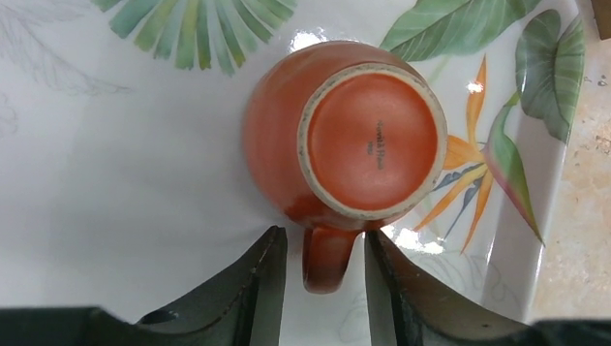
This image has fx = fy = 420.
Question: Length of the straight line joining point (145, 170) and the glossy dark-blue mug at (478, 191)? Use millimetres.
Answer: I can't answer that: there isn't a glossy dark-blue mug in the photo.

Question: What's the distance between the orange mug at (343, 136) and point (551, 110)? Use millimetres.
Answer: 99 millimeters.

